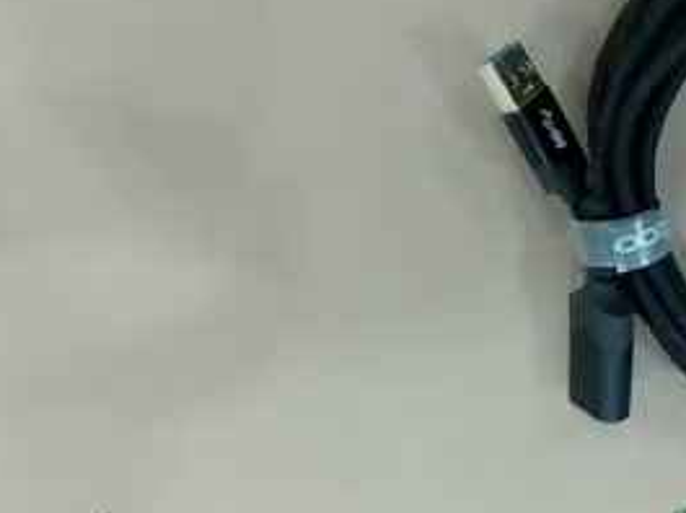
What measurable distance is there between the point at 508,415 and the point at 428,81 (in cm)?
8.7

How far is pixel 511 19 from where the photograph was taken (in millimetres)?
215

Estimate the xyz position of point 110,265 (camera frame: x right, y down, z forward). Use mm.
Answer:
(-61, 2, 239)

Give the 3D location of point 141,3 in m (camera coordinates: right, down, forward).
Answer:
(-0.050, -0.063, 0.224)

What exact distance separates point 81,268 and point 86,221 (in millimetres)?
13

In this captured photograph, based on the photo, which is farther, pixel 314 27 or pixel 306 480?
pixel 306 480

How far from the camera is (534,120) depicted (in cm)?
20.6

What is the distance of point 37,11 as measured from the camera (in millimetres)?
227

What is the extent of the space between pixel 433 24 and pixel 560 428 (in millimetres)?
107

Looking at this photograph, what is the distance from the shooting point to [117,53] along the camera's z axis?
227 mm

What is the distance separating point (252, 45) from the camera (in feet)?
0.73

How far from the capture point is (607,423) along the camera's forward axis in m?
0.23

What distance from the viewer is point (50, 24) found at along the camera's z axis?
0.23 metres

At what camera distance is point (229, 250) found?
0.23m

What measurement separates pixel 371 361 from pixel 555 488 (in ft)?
0.20

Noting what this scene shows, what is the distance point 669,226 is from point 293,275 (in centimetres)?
9.4

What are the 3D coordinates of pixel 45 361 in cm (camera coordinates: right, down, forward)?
(-8.2, 2.7, 24.8)

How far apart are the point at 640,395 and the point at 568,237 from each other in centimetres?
4.6

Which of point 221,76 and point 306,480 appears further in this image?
point 306,480

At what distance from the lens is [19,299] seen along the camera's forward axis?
9.63 inches
